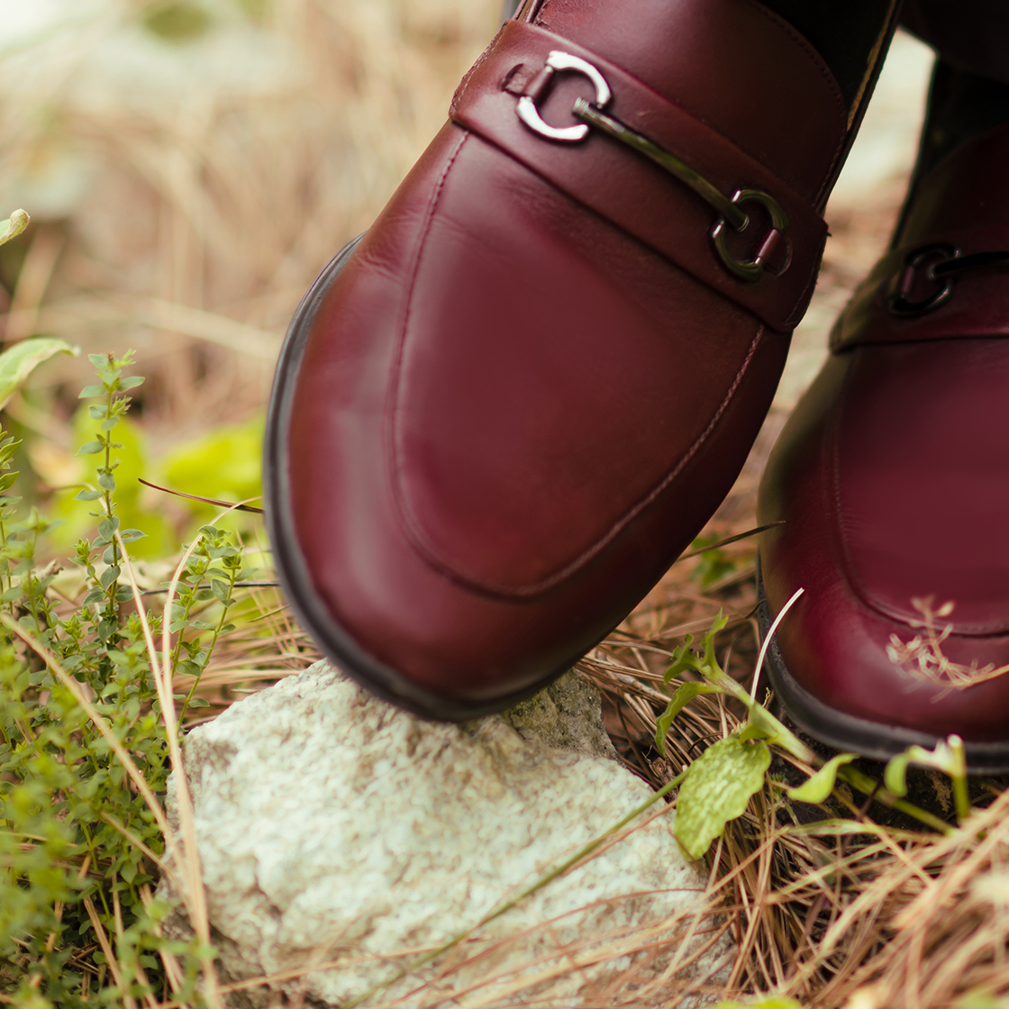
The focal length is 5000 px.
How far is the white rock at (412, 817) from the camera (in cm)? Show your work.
Edge pixels: (201, 883), (702, 883)
Real span ≈ 10.2 cm
Apparent span = 702 − 201 = 501 px
Distance = focal length × real span / apparent span = 5000 × 10.2 / 501 = 101.8 cm
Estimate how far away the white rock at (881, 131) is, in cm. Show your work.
Edge pixels: (920, 40), (851, 209)
Real span ≈ 4.7 cm
Apparent span = √((920 − 851)² + (209 − 40)²) = 183 px
Distance = focal length × real span / apparent span = 5000 × 4.7 / 183 = 128.4 cm
